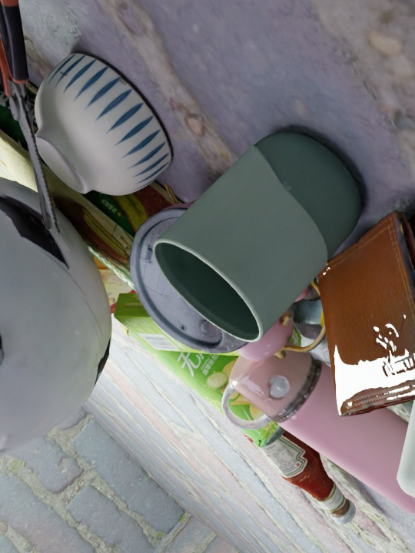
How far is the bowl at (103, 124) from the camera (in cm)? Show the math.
Edges: (45, 77), (150, 184)
Physical span across the view ≈ 11.8 cm
Apparent span = √((150 - 45)² + (184 - 77)²) = 150 px
Focal length ≈ 710 px
Distance = focal length · physical span / apparent span = 710 · 11.8 / 150 = 55.9 cm
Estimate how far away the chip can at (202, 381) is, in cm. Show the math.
Edges: (128, 329), (264, 446)
Physical span across the view ≈ 20.6 cm
Apparent span = √((264 - 128)² + (446 - 329)²) = 179 px
Distance = focal length · physical span / apparent span = 710 · 20.6 / 179 = 81.7 cm
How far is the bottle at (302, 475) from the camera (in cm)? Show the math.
Edges: (270, 437), (352, 519)
Physical span across the view ≈ 14.8 cm
Apparent span = √((352 - 270)² + (519 - 437)²) = 116 px
Distance = focal length · physical span / apparent span = 710 · 14.8 / 116 = 90.6 cm
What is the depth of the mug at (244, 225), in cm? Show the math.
Edges: (191, 307), (339, 158)
Physical span across the view ≈ 12.8 cm
Apparent span = √((339 - 191)² + (307 - 158)²) = 210 px
Distance = focal length · physical span / apparent span = 710 · 12.8 / 210 = 43.3 cm
